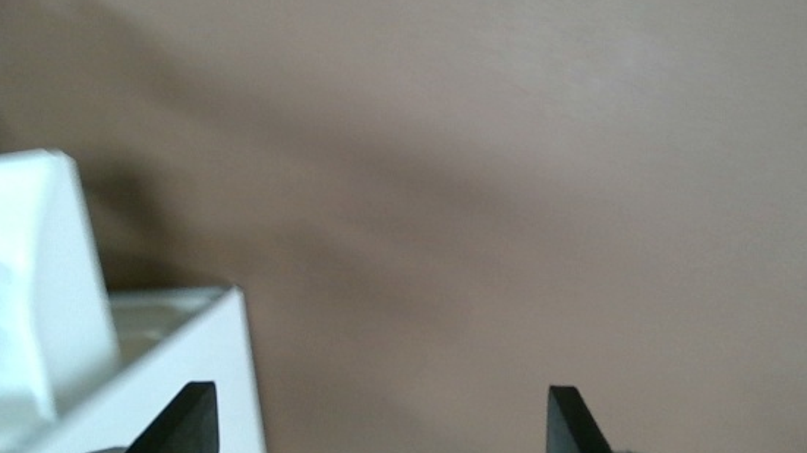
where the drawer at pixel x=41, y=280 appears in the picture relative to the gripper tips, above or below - above
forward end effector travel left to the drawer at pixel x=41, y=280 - 0.14 metres
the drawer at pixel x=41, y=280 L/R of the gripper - left
